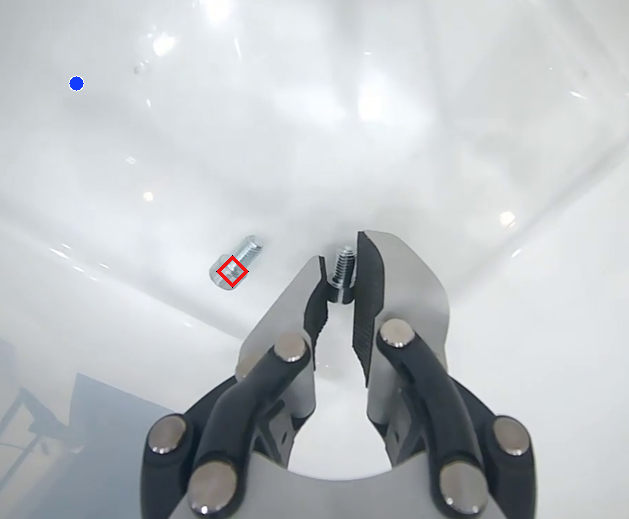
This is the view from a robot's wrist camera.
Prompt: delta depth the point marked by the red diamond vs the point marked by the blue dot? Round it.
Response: Approximately 3 centimetres.

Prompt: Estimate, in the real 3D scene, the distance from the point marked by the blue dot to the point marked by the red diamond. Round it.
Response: Looks like 9 centimetres.

